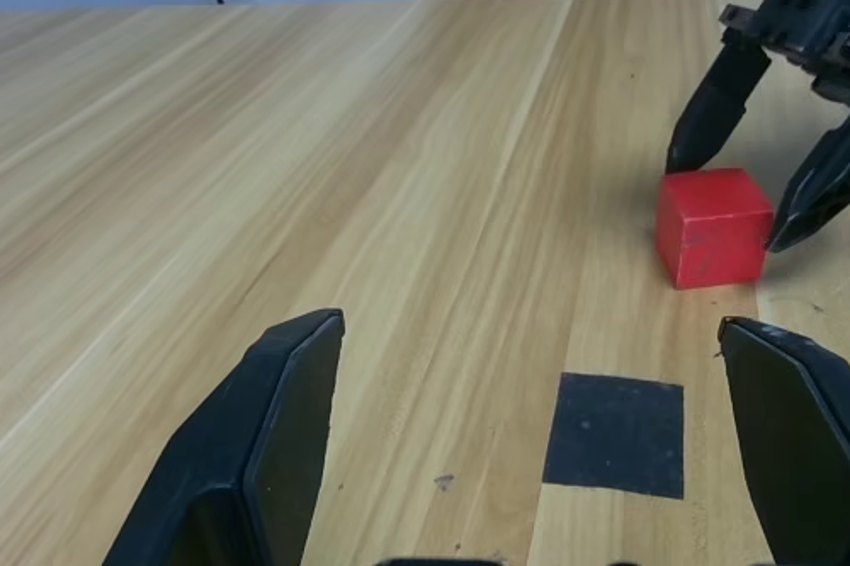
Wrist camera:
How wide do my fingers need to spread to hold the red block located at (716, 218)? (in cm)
5 cm
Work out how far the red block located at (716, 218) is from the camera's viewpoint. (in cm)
29 cm
